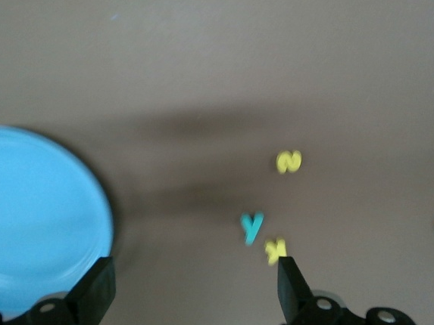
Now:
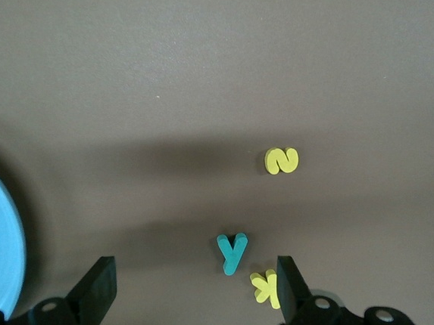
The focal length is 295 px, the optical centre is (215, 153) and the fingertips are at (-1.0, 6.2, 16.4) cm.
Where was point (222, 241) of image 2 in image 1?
[245, 219]
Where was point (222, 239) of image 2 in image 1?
[244, 218]
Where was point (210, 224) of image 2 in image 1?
[236, 203]
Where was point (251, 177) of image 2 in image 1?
[265, 172]
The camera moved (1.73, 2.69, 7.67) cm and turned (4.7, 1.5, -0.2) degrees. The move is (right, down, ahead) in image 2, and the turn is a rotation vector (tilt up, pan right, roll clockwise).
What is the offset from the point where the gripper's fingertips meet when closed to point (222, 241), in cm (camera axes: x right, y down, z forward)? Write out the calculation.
Match in image 1: (245, 219)
Lens distortion: small, but there's too little parallax to triangulate reliably
Depth by eye ≈ 22.9 cm
Right of the camera = (x - centre x) × depth / focal length = (222 - 215) × 22.9 / 295 = 0.5 cm
Down from the camera = (y - centre y) × depth / focal length = (241 - 153) × 22.9 / 295 = 6.8 cm
Offset = (right, down, depth) - fingertips = (0.5, 6.8, 22.9) - (-1.0, 6.2, 16.4) = (1.5, 0.6, 6.5) cm
Would the fingertips close on that exact spot? no
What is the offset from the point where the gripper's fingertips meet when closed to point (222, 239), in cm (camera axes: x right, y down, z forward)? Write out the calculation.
Match in image 1: (244, 218)
Lens distortion: small, but there's too little parallax to triangulate reliably
Depth by eye ≈ 22.9 cm
Right of the camera = (x - centre x) × depth / focal length = (222 - 215) × 22.9 / 295 = 0.5 cm
Down from the camera = (y - centre y) × depth / focal length = (239 - 153) × 22.9 / 295 = 6.7 cm
Offset = (right, down, depth) - fingertips = (0.5, 6.7, 22.9) - (-1.0, 6.2, 16.4) = (1.5, 0.5, 6.5) cm
Would the fingertips close on that exact spot? no
